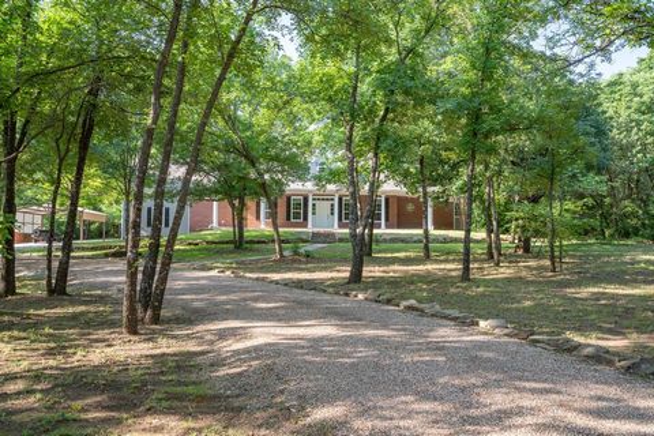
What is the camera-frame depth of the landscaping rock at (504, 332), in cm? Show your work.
Opposite edges: (493, 330), (513, 334)
True size parallel to the image plane ~ 27.4 cm
Size in pixels = sqrt((513 - 493)**2 + (334 - 330)**2) = 20 px
Focal length ~ 540 px
Depth = focal length * true size / size in pixels = 540 * 27.4 / 20 = 739.8 cm
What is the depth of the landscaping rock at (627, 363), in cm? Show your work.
Opposite edges: (615, 366), (640, 360)
True size parallel to the image plane ~ 27.1 cm
Size in pixels = sqrt((640 - 615)**2 + (366 - 360)**2) = 26 px
Depth = focal length * true size / size in pixels = 540 * 27.1 / 26 = 562.8 cm
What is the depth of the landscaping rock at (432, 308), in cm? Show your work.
Opposite edges: (424, 310), (441, 308)
True size parallel to the image plane ~ 30.0 cm
Size in pixels = sqrt((441 - 424)**2 + (310 - 308)**2) = 17 px
Depth = focal length * true size / size in pixels = 540 * 30.0 / 17 = 952.9 cm
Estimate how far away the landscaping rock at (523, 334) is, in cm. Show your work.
Opposite edges: (508, 329), (534, 334)
True size parallel to the image plane ~ 35.0 cm
Size in pixels = sqrt((534 - 508)**2 + (334 - 329)**2) = 26 px
Depth = focal length * true size / size in pixels = 540 * 35.0 / 26 = 726.9 cm
